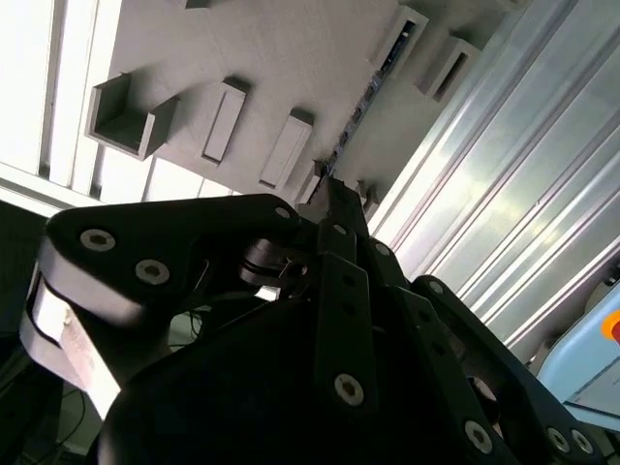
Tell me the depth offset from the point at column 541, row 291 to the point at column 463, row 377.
Approx. -25.3 cm
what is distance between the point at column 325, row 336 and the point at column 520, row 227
Approx. 28.1 cm
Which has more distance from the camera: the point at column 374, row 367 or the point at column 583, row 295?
The point at column 583, row 295
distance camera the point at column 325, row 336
Approx. 7.4 cm
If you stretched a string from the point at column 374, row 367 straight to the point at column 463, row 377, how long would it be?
Approx. 2.2 cm
